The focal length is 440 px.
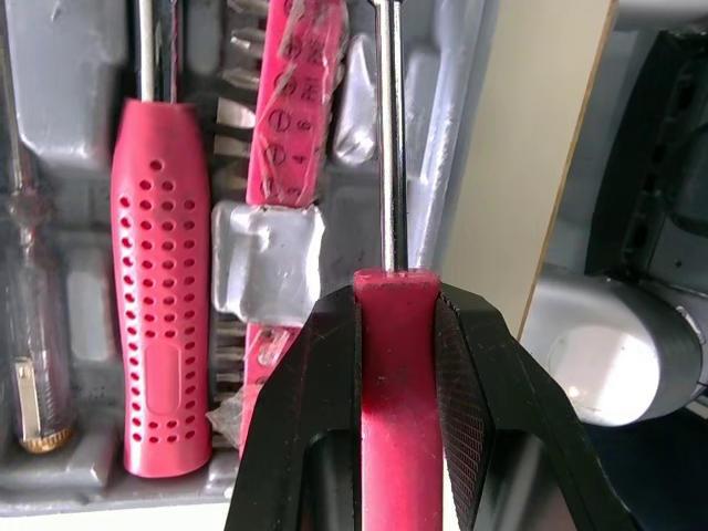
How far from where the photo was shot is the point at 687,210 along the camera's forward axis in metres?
0.24

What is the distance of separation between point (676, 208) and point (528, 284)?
0.501ft

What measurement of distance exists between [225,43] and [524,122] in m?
0.09

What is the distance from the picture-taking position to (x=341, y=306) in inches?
3.33

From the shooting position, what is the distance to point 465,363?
6.8cm

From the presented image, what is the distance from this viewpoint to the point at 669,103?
0.858 feet

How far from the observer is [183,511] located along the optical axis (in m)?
0.15

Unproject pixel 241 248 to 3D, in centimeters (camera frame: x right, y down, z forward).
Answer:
(-3.0, -0.4, 11.0)

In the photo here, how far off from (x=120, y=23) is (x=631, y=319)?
275mm

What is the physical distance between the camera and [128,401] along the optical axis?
0.380 ft

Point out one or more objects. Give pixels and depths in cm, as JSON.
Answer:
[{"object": "red bit strip", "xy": [293, 133], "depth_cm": 10.2}, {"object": "tool case", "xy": [66, 65], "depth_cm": 8.7}]

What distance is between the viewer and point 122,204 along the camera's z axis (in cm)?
9.8

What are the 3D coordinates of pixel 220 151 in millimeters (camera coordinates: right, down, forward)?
(-33, -28, 104)

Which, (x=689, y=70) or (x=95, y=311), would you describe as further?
(x=689, y=70)

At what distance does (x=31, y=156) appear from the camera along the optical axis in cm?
9.4

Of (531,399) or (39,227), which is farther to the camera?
(39,227)

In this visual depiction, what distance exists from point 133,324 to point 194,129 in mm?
51

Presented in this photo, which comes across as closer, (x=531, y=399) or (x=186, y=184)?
(x=531, y=399)
